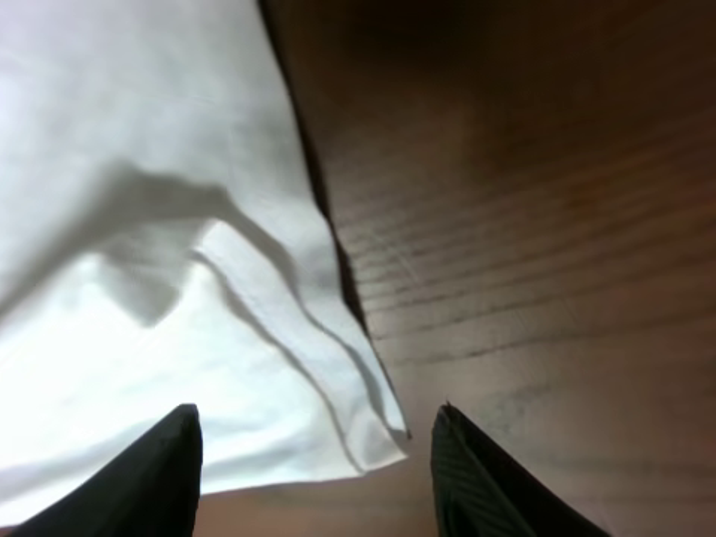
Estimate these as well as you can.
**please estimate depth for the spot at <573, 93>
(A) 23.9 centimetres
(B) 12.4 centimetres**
B

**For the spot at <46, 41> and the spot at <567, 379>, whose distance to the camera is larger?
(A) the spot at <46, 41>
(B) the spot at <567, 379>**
B

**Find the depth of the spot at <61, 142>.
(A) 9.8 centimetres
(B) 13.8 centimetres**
B

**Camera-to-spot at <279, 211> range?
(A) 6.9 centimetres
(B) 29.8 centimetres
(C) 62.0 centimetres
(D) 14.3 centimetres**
D

